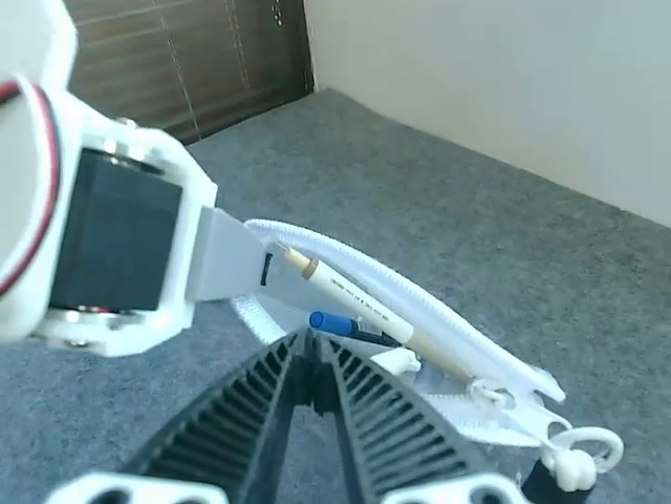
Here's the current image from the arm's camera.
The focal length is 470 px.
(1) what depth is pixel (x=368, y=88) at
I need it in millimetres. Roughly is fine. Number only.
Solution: 637
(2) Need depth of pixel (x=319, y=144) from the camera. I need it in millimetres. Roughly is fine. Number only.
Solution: 594
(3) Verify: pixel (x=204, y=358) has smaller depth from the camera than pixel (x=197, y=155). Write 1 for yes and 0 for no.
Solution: 1
